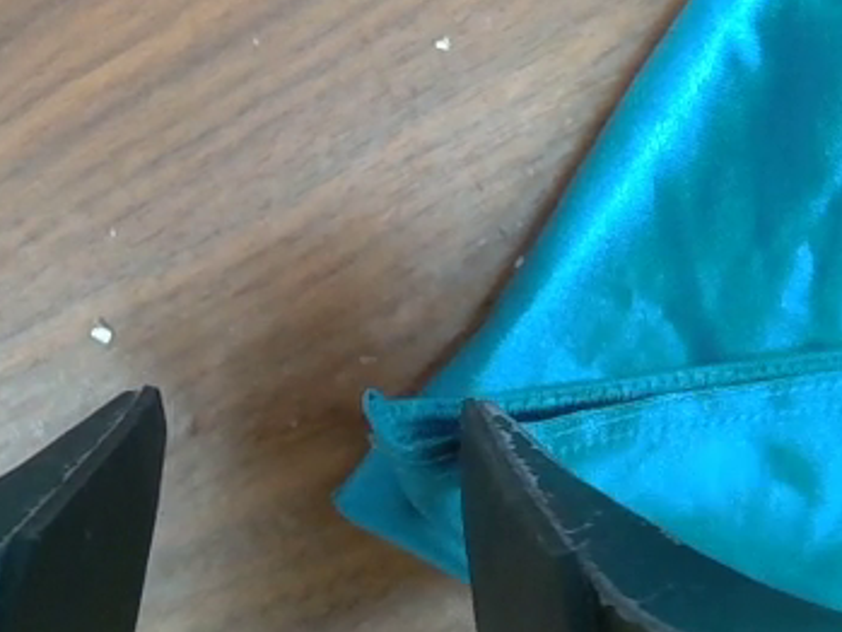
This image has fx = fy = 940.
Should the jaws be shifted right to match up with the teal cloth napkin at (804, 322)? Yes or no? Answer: yes
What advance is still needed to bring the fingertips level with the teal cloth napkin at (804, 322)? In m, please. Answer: 0.030 metres
